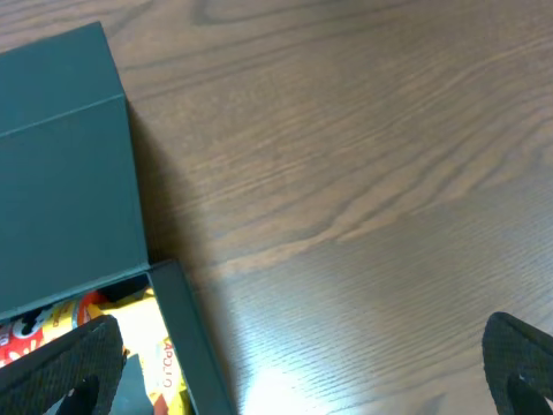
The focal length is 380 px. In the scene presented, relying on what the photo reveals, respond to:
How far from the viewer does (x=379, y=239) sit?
1.212 ft

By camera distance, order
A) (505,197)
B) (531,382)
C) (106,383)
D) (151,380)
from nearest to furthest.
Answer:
(531,382) → (106,383) → (151,380) → (505,197)

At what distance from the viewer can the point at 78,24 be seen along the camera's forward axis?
1.234ft

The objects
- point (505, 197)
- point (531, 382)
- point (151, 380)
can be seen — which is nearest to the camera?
point (531, 382)

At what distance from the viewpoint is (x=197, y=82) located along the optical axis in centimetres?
37.4

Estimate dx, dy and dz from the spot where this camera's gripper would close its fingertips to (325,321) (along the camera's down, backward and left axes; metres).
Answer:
(0.078, -0.275, -0.044)

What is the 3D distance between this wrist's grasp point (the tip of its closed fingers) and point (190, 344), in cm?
25.8

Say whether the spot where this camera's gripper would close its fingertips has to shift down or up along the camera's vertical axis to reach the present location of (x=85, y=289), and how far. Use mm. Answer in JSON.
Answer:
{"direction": "down", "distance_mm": 28}

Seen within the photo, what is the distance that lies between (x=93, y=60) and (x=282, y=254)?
0.27 m

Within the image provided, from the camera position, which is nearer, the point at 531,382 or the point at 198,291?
the point at 531,382

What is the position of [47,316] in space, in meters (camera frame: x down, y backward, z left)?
(0.090, -0.317, 0.188)

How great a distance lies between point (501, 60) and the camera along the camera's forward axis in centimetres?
36.9

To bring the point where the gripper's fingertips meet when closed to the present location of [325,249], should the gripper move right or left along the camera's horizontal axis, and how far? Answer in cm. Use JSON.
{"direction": "right", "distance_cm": 4.4}

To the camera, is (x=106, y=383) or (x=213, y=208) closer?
(x=106, y=383)

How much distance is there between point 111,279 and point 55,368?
0.23 meters

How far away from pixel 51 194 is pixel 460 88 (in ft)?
1.31

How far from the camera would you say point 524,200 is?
0.37 m

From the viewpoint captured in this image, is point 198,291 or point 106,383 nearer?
point 106,383

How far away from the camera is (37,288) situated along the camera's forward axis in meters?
0.29

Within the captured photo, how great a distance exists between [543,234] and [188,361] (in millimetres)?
364

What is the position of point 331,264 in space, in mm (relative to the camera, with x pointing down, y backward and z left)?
(57, -370, -55)

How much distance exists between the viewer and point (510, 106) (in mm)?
368

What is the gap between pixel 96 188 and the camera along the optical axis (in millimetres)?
329

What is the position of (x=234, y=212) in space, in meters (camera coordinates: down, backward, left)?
(0.005, -0.372, 0.041)

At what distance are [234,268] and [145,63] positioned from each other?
0.22 metres

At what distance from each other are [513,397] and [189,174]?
1.093 ft

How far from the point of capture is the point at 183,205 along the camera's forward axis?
37.3 cm
